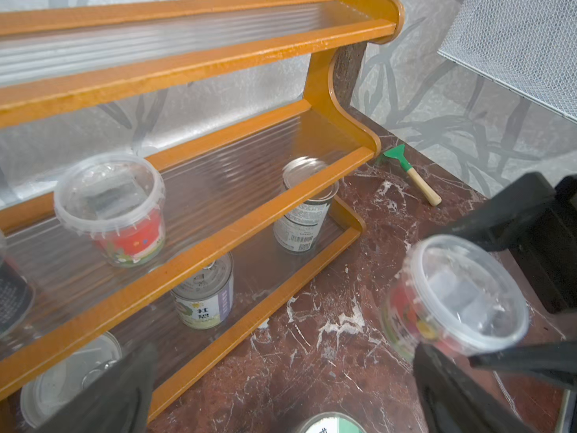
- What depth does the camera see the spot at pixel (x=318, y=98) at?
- 40.3 centimetres.
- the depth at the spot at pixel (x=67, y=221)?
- 16.8 centimetres.
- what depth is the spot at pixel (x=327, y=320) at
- 38.4 centimetres.
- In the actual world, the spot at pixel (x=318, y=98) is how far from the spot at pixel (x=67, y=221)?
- 34.7 centimetres.
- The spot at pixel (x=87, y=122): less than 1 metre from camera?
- Yes.
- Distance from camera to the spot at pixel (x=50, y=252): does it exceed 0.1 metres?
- Yes.
